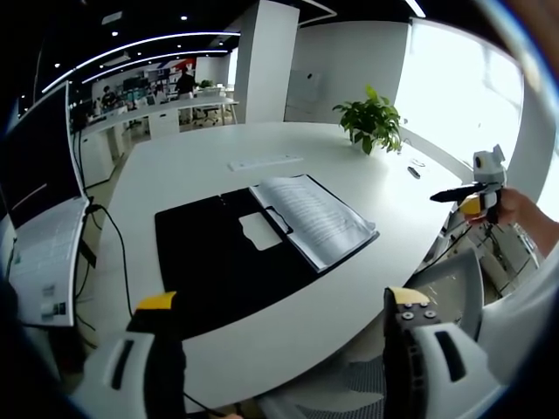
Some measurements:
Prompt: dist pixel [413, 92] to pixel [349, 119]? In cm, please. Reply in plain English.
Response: ~185.0 centimetres

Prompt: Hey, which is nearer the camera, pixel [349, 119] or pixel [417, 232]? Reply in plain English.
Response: Closer: pixel [417, 232]

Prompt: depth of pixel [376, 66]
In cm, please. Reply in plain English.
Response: Roughly 180.5 centimetres.

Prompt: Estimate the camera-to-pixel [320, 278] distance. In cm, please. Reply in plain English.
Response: I'd estimate 32.4 centimetres.

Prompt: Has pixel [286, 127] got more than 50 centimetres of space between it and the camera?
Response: yes

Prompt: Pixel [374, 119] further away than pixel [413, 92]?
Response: no

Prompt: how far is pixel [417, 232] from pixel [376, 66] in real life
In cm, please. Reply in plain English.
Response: I get 272.0 centimetres.

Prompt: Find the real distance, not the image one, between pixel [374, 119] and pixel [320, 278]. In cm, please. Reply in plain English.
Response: About 83.7 centimetres.

